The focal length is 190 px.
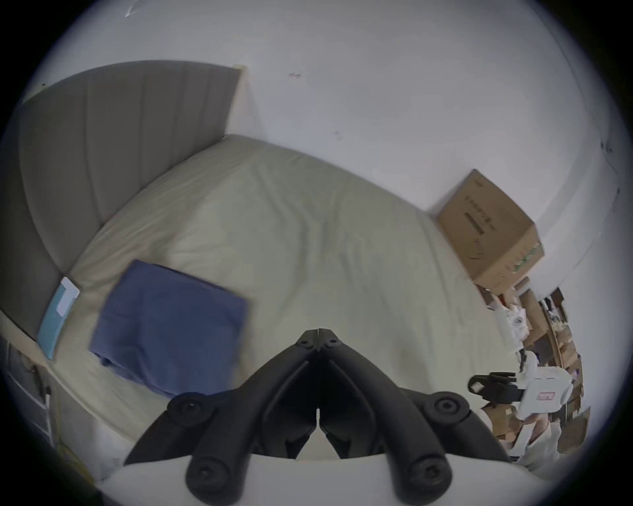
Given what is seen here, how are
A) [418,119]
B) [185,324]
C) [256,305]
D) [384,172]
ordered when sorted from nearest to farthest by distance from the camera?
[185,324], [256,305], [418,119], [384,172]

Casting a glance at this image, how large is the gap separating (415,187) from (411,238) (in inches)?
21.09

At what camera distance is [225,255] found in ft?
1.12

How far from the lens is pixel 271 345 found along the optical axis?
0.27m

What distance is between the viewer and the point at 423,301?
0.49 m

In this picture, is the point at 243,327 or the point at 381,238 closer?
the point at 243,327

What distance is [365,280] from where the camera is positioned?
454 millimetres

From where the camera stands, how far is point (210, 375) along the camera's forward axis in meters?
0.20

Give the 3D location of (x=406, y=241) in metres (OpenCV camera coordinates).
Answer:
(0.364, -0.048, 0.701)

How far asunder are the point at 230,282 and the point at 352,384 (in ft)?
0.98

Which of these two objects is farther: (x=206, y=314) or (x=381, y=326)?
(x=381, y=326)

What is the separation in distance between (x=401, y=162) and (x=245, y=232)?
3.255ft

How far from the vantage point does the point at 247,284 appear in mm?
323

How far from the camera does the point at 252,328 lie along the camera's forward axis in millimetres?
273

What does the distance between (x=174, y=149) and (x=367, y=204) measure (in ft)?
2.54

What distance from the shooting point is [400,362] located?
33.0cm

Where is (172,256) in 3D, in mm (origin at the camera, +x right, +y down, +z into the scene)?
(-271, 5, 287)

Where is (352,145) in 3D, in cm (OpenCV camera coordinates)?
(19.8, -59.3, 90.4)

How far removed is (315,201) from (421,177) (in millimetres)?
842

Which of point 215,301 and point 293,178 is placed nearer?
point 215,301

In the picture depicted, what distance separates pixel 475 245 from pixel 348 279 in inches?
37.81

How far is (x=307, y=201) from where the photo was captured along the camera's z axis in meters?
0.59

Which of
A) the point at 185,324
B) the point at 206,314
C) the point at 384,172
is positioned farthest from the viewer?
the point at 384,172
